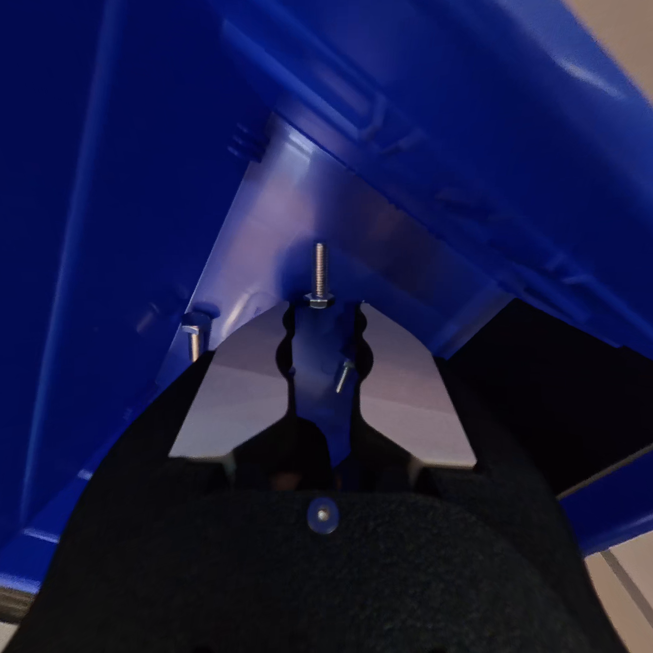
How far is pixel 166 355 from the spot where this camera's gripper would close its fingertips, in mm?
103

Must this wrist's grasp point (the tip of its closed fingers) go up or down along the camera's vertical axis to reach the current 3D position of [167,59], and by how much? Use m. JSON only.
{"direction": "up", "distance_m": 0.043}

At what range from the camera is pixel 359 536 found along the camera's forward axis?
47mm

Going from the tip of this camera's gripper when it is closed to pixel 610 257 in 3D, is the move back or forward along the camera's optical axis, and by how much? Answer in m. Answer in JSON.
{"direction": "back", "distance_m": 0.098}

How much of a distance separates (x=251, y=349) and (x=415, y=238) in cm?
9.0

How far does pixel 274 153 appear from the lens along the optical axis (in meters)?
0.11

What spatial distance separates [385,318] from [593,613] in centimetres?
8.8

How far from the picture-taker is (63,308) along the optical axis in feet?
0.22

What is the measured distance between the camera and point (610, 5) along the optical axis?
9.3 centimetres

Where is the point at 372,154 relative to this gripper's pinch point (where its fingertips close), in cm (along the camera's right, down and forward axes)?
(1.3, -3.6, -7.0)

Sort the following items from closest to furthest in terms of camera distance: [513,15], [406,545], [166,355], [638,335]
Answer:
[513,15]
[406,545]
[638,335]
[166,355]

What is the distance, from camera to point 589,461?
0.08 meters

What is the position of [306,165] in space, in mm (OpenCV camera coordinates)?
(-9, -68, 116)

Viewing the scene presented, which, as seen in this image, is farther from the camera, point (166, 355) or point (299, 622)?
point (166, 355)

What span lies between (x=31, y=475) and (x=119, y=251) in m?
0.10

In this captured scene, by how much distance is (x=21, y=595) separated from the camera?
2.46 meters

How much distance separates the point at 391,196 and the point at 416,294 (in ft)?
0.17

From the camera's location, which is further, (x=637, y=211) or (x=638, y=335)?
(x=638, y=335)

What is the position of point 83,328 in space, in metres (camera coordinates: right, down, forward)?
(-0.071, 0.001, 0.080)

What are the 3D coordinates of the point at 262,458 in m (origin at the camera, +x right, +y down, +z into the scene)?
(-0.016, 0.033, 0.068)

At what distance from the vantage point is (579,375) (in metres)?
0.09

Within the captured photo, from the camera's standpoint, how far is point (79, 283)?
6.8cm

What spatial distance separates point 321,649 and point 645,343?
9.7cm

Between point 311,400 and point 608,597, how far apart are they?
76.93 inches

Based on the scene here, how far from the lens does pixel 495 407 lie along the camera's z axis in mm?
108

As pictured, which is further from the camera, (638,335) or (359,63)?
(638,335)

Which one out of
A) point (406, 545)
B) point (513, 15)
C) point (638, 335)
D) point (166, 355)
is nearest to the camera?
point (513, 15)
